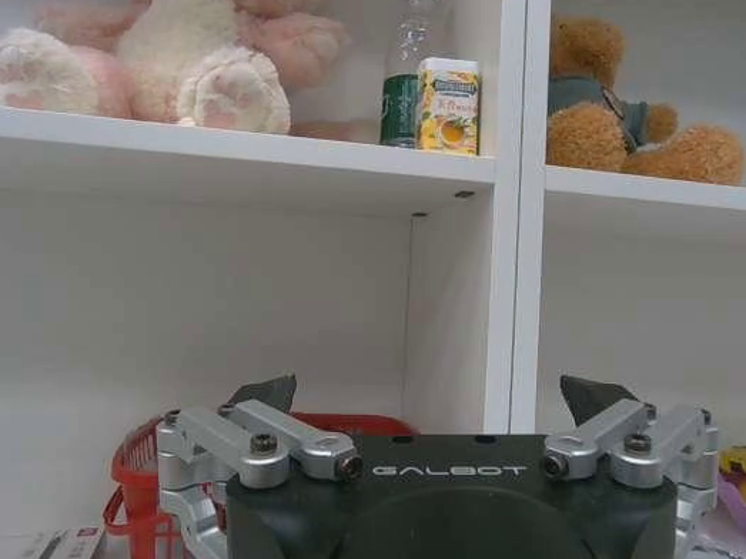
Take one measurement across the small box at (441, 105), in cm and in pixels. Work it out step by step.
Physical span ≈ 4.4 cm
Endpoints: (420, 105), (478, 106)
Span in the image = √((478 − 420)² + (106 − 105)²) = 58 px
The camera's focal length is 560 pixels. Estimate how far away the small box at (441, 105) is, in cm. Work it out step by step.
Distance = focal length × physical span / span in the image = 560 × 4.4 / 58 = 42.5 cm
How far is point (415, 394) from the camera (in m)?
0.557
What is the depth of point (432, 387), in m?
0.504
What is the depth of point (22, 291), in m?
0.528
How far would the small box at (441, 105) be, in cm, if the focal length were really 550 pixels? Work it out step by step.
Distance = focal length × physical span / span in the image = 550 × 4.4 / 58 = 41.7 cm
